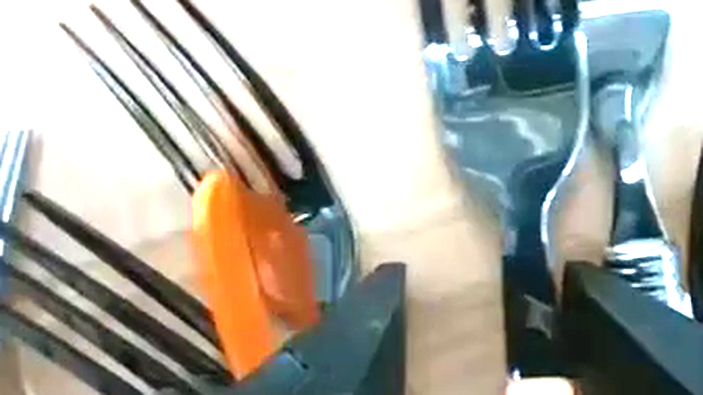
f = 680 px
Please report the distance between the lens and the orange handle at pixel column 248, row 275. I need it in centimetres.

8.8 centimeters

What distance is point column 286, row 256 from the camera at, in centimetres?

9.7 centimeters

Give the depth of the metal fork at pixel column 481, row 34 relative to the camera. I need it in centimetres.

10.0 centimeters

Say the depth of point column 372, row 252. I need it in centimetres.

11.0 centimeters

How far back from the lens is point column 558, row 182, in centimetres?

10.0 centimeters

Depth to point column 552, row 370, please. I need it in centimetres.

10.3 centimeters

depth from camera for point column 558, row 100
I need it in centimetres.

9.8 centimeters

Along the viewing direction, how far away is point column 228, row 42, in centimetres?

10.7 centimeters

